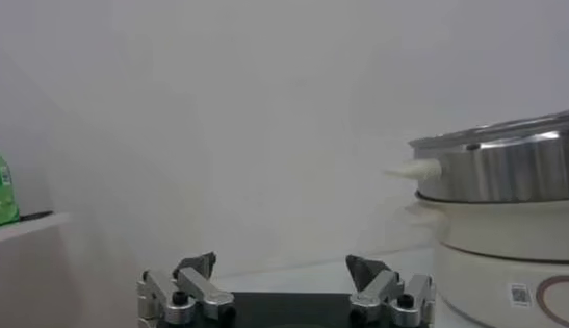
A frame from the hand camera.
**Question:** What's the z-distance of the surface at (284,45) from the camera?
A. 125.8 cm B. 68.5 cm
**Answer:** B.

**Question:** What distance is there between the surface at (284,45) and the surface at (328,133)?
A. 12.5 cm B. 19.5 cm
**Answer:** B.

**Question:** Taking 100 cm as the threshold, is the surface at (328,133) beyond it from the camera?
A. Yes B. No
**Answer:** B.

